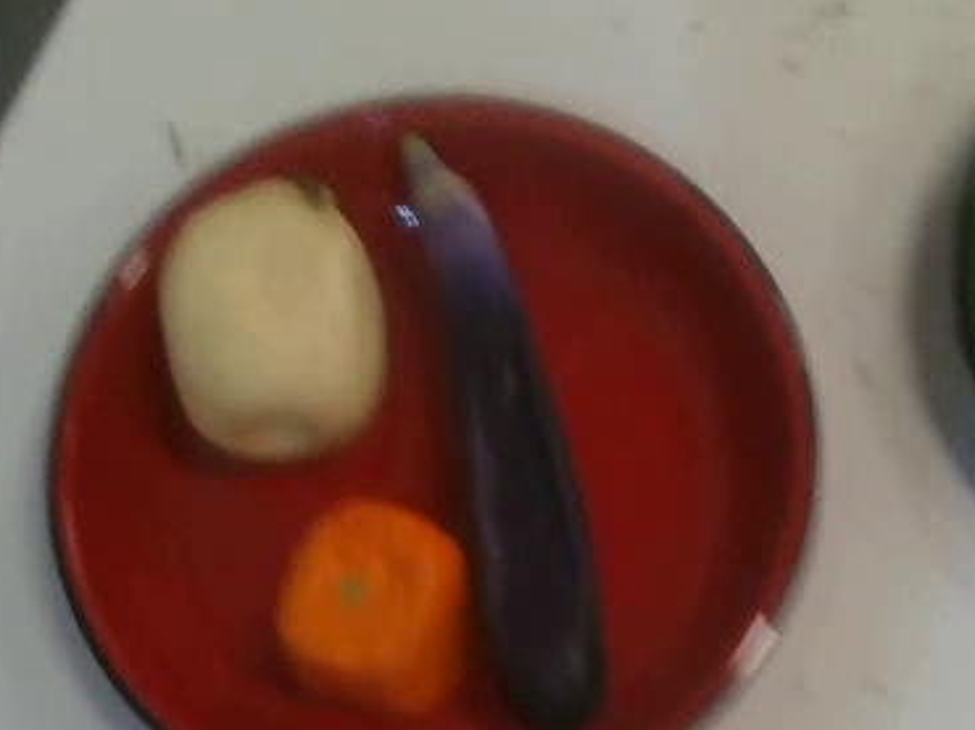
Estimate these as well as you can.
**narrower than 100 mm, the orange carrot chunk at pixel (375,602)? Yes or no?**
yes

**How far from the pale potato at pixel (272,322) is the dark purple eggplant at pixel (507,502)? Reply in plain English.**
I get 89 mm.

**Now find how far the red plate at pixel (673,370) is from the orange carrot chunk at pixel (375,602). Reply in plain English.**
I get 136 mm.

